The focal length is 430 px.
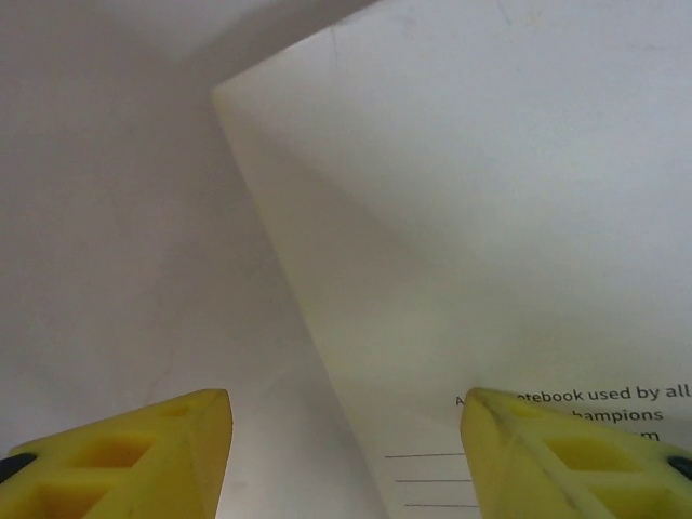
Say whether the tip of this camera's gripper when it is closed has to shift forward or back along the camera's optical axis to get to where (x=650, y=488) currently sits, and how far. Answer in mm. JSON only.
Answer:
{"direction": "back", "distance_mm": 36}

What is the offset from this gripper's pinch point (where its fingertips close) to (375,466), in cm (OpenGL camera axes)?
(0.7, -1.9, -1.4)

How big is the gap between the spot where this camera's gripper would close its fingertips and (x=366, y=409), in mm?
9

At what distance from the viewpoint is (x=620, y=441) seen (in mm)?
68

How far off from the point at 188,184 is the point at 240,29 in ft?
0.113

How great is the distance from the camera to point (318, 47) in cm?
7.3

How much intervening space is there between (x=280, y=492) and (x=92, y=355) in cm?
7.4

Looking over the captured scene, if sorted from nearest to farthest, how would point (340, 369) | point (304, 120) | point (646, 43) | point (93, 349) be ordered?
1. point (646, 43)
2. point (304, 120)
3. point (340, 369)
4. point (93, 349)

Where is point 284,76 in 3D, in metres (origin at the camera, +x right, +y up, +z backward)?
(-0.011, 0.033, -0.077)

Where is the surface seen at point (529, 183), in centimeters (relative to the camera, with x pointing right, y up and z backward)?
(3.0, 1.2, -6.9)

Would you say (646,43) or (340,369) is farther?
(340,369)

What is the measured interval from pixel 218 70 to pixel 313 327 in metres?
0.057

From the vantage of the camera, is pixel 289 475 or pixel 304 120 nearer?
pixel 304 120

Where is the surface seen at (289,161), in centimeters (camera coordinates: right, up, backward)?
(-1.1, 1.9, -8.3)

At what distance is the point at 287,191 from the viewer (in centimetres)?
8.6

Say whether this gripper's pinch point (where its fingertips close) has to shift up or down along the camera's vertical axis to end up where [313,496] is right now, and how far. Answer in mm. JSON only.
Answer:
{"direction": "down", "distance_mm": 35}

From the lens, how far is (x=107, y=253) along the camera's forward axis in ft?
0.372

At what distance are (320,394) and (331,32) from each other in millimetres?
79

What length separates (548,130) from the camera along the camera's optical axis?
0.065 m

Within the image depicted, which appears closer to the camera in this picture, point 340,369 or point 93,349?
point 340,369

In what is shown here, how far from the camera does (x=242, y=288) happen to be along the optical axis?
100 mm

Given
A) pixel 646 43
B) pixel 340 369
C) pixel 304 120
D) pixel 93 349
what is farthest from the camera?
pixel 93 349

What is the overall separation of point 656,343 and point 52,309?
0.159 meters

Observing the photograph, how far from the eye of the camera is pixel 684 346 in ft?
0.230

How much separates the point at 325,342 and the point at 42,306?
100 mm

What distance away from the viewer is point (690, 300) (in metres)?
0.067

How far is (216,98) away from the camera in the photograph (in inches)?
3.29
